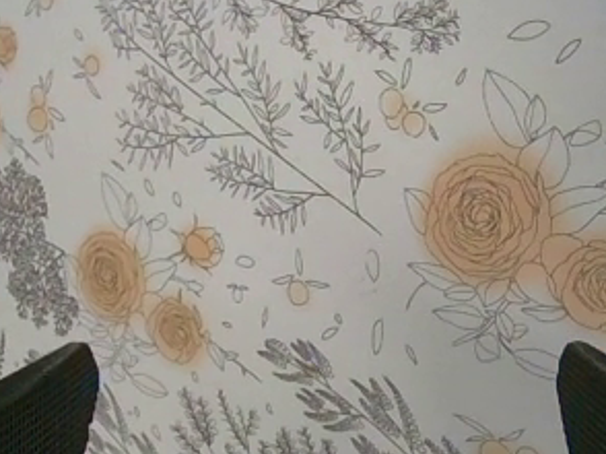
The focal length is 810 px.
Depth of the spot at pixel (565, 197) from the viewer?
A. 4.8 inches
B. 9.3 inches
B. 9.3 inches
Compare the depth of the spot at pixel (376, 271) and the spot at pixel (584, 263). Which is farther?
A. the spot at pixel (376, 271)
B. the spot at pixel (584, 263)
A. the spot at pixel (376, 271)
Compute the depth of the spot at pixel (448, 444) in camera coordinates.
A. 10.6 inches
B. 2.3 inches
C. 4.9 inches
A. 10.6 inches
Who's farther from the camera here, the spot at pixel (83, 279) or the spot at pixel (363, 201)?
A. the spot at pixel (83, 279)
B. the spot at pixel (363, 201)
A. the spot at pixel (83, 279)
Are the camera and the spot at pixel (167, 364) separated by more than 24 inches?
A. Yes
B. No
B. No
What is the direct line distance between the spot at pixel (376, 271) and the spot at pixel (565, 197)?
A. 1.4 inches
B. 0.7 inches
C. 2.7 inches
C. 2.7 inches
